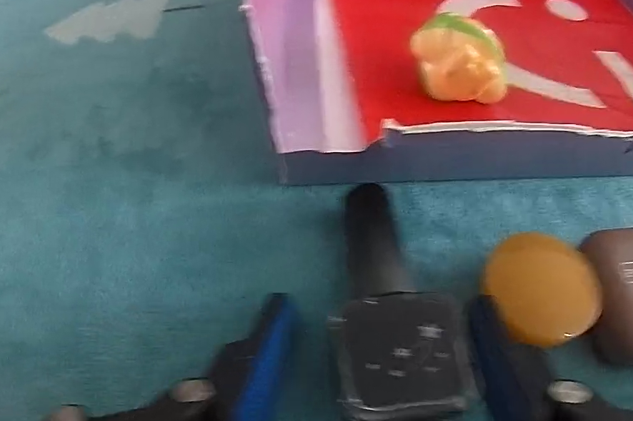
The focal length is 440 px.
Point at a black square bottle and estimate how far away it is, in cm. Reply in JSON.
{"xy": [400, 357], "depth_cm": 10.0}
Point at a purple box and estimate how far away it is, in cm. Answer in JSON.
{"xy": [532, 160], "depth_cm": 15.2}
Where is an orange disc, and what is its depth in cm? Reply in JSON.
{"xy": [543, 300], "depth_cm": 11.7}
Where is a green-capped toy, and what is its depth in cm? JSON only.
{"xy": [457, 64], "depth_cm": 17.0}
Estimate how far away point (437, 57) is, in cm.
17.0
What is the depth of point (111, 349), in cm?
10.7
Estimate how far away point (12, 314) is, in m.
0.11
